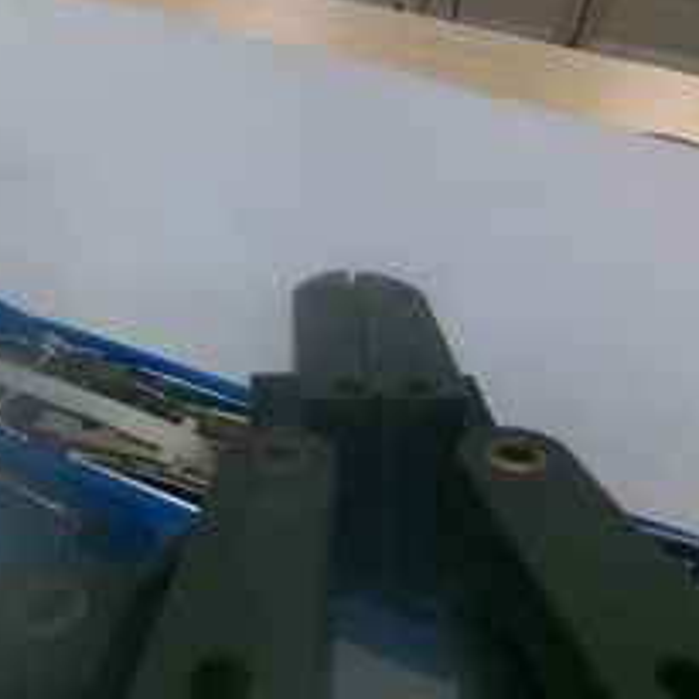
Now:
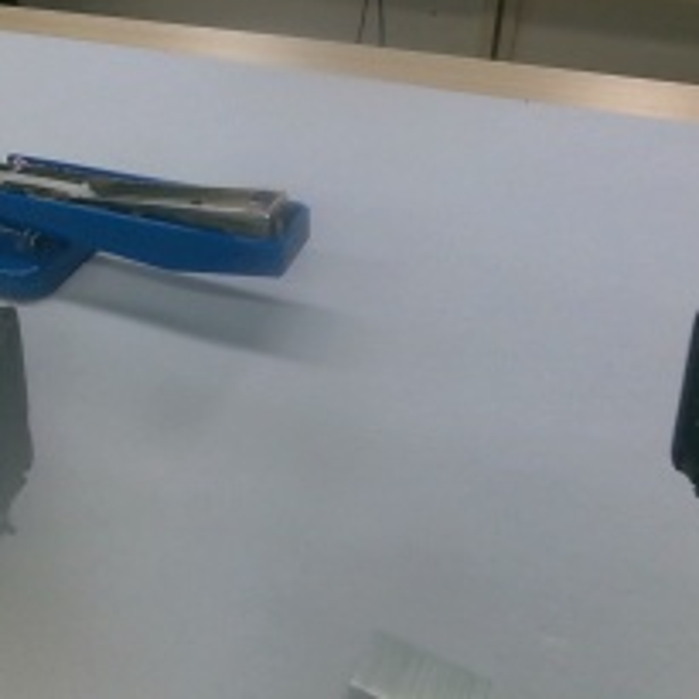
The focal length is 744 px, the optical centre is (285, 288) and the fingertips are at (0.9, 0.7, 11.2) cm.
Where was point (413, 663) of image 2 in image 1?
out of view
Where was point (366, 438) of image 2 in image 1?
out of view
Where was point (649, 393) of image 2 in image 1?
out of view
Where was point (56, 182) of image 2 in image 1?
[123, 409]
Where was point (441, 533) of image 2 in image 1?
out of view
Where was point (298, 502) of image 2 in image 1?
out of view
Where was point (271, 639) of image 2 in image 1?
out of view
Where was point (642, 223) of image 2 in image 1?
out of view
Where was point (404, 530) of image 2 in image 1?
out of view
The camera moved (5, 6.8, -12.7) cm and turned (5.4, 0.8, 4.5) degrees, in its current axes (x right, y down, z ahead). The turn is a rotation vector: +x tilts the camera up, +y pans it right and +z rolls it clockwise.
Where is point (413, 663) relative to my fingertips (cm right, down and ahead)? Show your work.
Same point in image 1: out of view, so can't triangulate
Estimated depth: about 14.5 cm
Right of the camera = (x - centre x) * depth / focal length = (413 - 285) * 14.5 / 744 = 2.5 cm
Down from the camera = (y - centre y) * depth / focal length = (663 - 288) * 14.5 / 744 = 7.3 cm
From the fingertips = (right, down, depth) - fingertips = (2.5, 7.3, 14.5) - (0.9, 0.7, 11.2) = (1.6, 6.6, 3.3) cm
Between the fingers? no
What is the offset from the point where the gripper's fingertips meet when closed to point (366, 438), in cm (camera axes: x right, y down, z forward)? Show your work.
Same point in image 1: out of view, so can't triangulate
Estimated depth: about 19.5 cm
Right of the camera = (x - centre x) * depth / focal length = (366 - 285) * 19.5 / 744 = 2.1 cm
Down from the camera = (y - centre y) * depth / focal length = (438 - 288) * 19.5 / 744 = 3.9 cm
From the fingertips = (right, down, depth) - fingertips = (2.1, 3.9, 19.5) - (0.9, 0.7, 11.2) = (1.2, 3.2, 8.3) cm
Between the fingers? no
